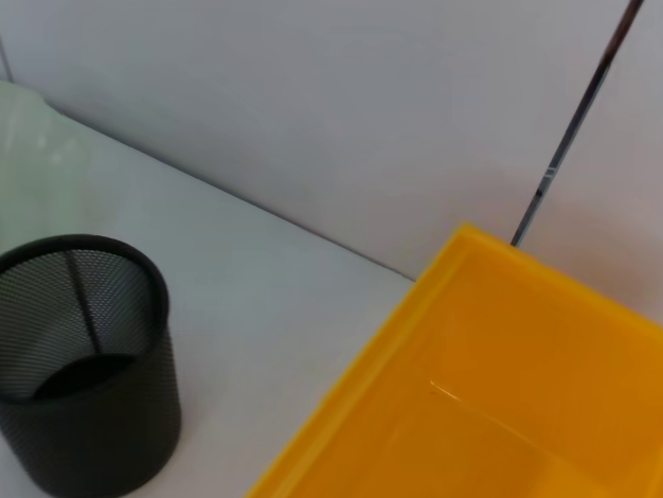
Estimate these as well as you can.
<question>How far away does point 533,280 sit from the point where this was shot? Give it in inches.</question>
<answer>11.9 inches</answer>
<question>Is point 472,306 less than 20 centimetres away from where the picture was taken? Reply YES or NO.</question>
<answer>NO</answer>
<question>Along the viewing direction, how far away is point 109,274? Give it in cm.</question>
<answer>29.0 centimetres</answer>
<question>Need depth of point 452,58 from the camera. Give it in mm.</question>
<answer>312 millimetres</answer>
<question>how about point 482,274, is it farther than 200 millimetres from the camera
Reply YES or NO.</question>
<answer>YES</answer>
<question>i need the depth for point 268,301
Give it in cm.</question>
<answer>39.4 centimetres</answer>
